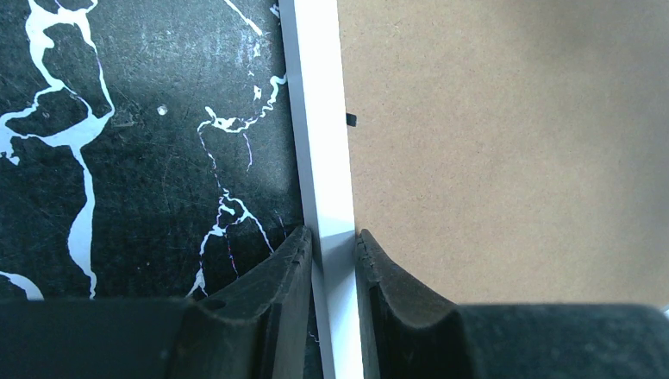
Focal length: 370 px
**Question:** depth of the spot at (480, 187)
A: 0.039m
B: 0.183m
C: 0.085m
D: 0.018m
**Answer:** B

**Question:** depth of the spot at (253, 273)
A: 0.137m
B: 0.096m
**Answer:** B

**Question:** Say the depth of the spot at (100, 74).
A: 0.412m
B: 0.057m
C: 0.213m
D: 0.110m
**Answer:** D

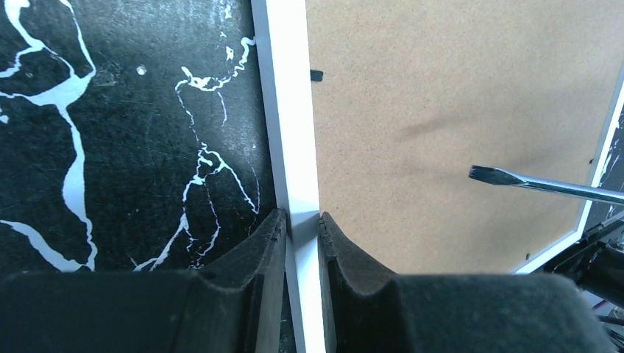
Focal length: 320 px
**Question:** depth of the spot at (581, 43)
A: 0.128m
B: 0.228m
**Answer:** B

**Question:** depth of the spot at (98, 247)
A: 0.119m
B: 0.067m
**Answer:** A

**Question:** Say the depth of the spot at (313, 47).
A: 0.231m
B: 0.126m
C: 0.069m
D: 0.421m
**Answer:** B

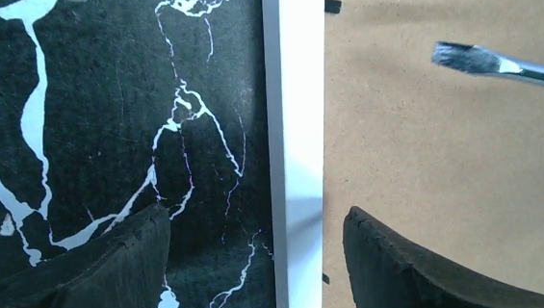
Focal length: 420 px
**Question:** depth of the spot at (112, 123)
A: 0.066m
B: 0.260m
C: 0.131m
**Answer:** C

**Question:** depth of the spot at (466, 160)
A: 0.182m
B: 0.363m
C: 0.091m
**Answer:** A

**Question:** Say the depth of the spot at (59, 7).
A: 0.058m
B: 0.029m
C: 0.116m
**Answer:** C

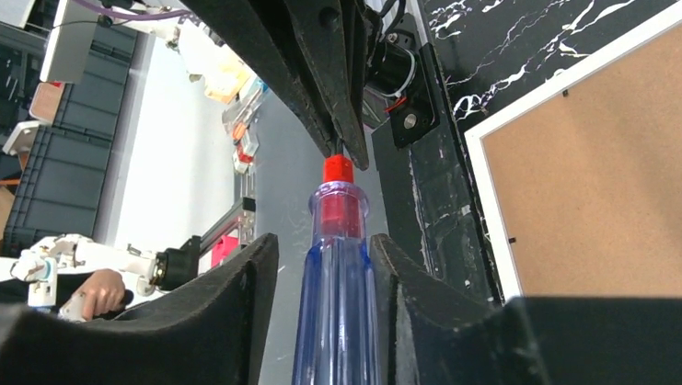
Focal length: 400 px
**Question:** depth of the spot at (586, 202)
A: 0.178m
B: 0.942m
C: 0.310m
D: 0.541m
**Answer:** C

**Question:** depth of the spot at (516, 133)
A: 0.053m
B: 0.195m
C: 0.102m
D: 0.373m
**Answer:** D

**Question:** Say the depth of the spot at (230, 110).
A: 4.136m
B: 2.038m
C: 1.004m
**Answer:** C

